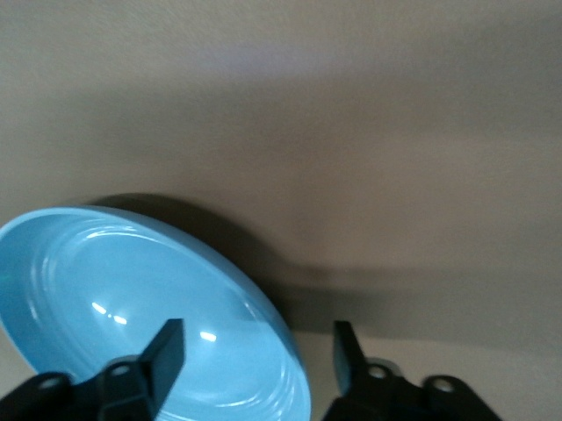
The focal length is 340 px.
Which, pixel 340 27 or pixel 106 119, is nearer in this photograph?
pixel 340 27

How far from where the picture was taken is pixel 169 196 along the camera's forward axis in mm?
165

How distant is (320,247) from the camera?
0.16 m

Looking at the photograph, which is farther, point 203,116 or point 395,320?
point 395,320

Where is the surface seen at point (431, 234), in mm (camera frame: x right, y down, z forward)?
(61, 9, 139)

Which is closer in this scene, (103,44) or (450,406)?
(450,406)

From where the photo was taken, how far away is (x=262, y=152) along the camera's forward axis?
14.1cm

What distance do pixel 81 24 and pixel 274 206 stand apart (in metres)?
0.11

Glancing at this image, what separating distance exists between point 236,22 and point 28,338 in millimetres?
237

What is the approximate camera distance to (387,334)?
0.555 feet

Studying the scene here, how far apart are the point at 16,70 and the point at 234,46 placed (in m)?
0.11

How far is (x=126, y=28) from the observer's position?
13.2cm

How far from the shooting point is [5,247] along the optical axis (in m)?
0.18

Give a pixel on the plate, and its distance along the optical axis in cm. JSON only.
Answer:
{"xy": [150, 317], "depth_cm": 20.4}

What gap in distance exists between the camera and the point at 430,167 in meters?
0.13

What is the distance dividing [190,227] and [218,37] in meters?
0.09

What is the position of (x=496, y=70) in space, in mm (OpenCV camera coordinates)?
(68, -45, 107)

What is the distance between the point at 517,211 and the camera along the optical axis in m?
0.12
